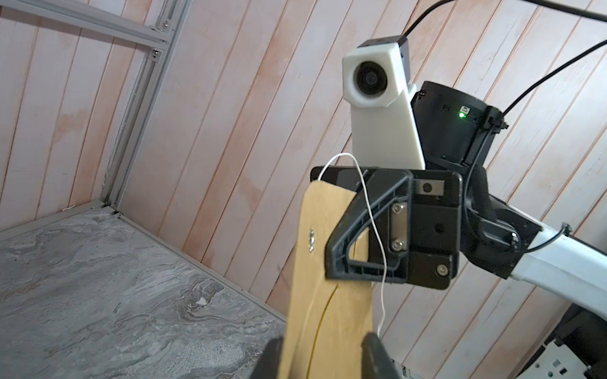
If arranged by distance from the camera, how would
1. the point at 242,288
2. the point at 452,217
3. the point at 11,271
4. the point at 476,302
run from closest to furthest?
the point at 452,217 → the point at 11,271 → the point at 476,302 → the point at 242,288

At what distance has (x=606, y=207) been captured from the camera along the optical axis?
59.7cm

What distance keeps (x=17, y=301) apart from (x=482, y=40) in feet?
2.862

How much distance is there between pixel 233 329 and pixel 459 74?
0.639m

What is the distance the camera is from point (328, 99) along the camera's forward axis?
0.674m

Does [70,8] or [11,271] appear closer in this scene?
[70,8]

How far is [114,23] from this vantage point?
21.33 inches

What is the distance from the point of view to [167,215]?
803mm

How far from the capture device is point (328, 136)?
0.691 meters

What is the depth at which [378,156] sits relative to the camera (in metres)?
0.208

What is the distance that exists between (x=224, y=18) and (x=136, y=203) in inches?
18.14

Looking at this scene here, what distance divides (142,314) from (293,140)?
41.1 centimetres

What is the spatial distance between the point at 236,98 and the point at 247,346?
0.470m

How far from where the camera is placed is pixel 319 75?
2.183 ft

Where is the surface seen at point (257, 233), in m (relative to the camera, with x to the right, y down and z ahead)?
(-0.106, 0.095, 0.774)

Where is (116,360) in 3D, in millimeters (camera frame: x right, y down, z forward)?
(-264, 225, 489)

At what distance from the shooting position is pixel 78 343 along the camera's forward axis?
48.4 centimetres

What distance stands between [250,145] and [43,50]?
14.81 inches

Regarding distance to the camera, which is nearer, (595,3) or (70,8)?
(70,8)

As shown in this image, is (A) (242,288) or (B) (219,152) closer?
(B) (219,152)

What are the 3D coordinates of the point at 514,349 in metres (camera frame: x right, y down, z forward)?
(0.466, 0.328, 0.696)

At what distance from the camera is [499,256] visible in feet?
0.877

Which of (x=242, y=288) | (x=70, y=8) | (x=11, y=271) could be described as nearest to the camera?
(x=70, y=8)
